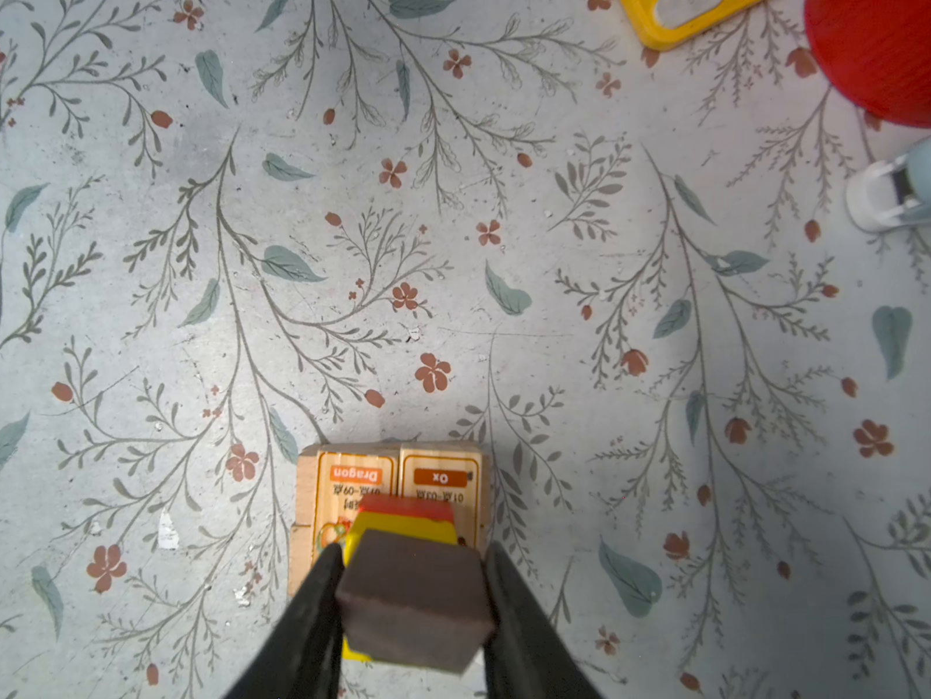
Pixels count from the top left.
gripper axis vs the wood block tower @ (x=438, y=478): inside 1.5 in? Yes.
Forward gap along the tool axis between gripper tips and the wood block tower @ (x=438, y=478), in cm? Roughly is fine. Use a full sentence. The approach depth from the fingertips to the wood block tower @ (x=438, y=478) is about 4 cm.
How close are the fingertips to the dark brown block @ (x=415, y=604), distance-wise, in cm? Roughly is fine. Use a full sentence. The separation between the fingertips and the dark brown block @ (x=415, y=604) measures 2 cm.
